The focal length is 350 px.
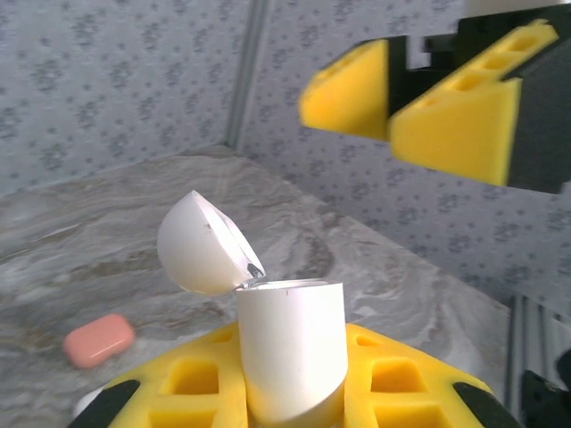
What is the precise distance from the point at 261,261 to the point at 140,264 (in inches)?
6.96

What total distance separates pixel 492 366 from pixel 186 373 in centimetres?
56.3

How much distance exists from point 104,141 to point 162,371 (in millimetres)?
653

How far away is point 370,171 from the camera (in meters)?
0.773

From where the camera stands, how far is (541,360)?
534mm

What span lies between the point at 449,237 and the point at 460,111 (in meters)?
0.685

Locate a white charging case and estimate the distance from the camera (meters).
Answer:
(290,342), 0.063 meters

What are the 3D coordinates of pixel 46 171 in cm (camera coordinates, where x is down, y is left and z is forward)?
(-6.9, 38.5, 56.3)

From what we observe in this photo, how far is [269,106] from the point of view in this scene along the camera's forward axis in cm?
86.0

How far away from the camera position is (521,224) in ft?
2.113

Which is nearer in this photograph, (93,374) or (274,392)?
(274,392)

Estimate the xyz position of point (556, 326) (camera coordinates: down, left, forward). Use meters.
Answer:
(0.201, -0.488, 0.620)

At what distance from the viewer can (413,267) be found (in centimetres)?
65.5

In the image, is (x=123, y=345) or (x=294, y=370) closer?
(x=294, y=370)

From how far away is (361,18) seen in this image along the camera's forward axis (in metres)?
0.684

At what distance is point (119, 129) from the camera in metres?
0.642

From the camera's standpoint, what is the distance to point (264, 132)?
2.928ft
